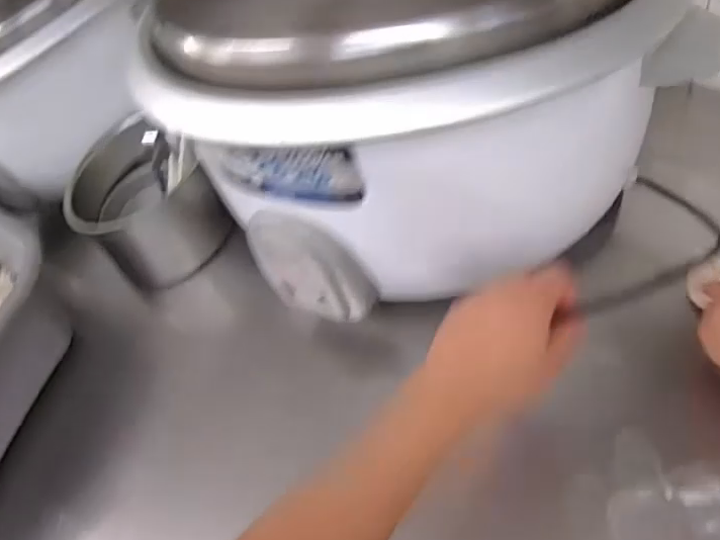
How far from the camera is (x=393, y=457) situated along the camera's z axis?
0.303 metres

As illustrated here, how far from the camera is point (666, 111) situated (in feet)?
2.362

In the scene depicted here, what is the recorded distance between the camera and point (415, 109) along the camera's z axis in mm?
336

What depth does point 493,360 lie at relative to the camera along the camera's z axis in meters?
0.327

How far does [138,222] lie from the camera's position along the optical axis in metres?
0.604

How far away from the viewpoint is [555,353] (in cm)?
35.1

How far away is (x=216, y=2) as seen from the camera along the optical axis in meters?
0.412

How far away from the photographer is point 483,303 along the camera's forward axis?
0.361 m

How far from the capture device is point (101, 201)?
680 millimetres
